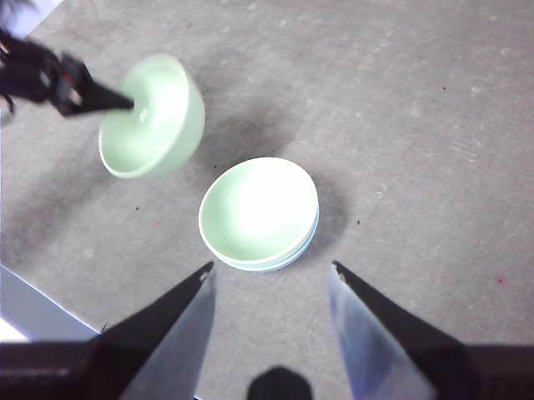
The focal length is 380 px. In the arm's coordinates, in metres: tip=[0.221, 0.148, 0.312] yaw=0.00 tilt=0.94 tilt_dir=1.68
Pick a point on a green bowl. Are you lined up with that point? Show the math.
Green bowl: pixel (260, 207)
Going straight down, the gripper lands at: (311, 379)
Gap right in the picture ≈ -0.054 m
Gap up in the picture ≈ 0.193 m
Picture right, in the arm's axes = (cos(yaw), sin(yaw)) = (cos(0.00), sin(0.00)) = (1.000, 0.000)
Picture up, in the arm's axes = (-sin(yaw), cos(yaw)) = (0.000, 1.000)
Move = gap right × picture right + gap up × picture up = -0.054 × (1.000, 0.000) + 0.193 × (0.000, 1.000) = (-0.054, 0.193) m
New position = tip + move = (0.221, 0.148) + (-0.054, 0.193) = (0.167, 0.341) m
Distance to move = √((-0.054)² + 0.193²) = 0.200 m
Lined up (within 0.02 m)? 0.200 ≥ 0.02, so no
